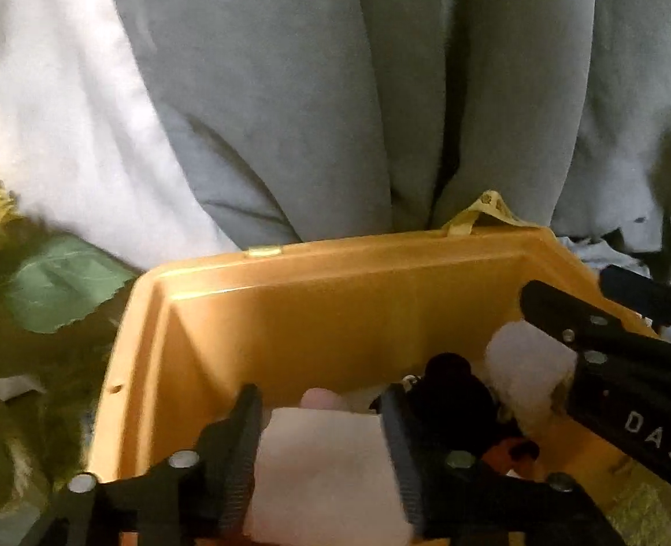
1. Tell me how far into the scene the spot at [104, 353] sits, measured from the camera. In inches, please. Leave out the unit.
10
2. Which object has the greater depth, the spot at [141, 515] or the spot at [396, 59]?
spot at [396, 59]
3. Please tell me the depth of the spot at [99, 362] as seen from the camera. In inches, please. Leave out the unit.
10
4. Give me the direct distance from the spot at [388, 297] to the spot at [104, 353]. In inches, please. Leave out the unit.
10
5. Is the separation between the spot at [388, 297] and the camera under 20 inches? Return a boolean.
True
6. How do the spot at [166, 25] and the spot at [112, 340] compare, which is closer to the camera?
spot at [166, 25]
7. Give me the direct distance from the spot at [112, 340] to the spot at [396, 59]. In inches, please. Leave out the unit.
12
